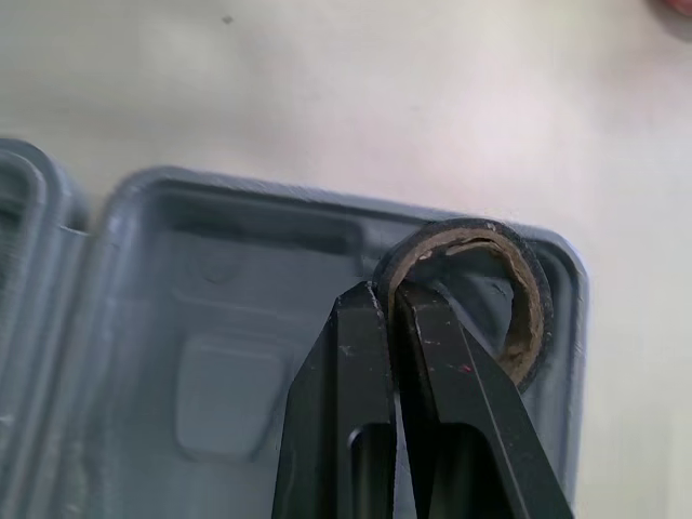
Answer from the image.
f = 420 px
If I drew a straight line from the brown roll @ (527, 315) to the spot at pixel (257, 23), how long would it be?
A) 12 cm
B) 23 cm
A
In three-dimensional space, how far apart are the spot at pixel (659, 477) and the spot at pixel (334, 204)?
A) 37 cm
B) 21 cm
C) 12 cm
C
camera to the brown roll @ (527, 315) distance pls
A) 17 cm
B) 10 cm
B
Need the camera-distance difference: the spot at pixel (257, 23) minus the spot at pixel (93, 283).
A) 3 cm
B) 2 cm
A
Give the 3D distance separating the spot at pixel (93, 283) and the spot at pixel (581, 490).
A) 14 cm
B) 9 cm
A
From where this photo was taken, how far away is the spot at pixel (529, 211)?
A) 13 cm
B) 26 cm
A
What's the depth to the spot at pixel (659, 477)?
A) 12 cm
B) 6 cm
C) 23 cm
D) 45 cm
A
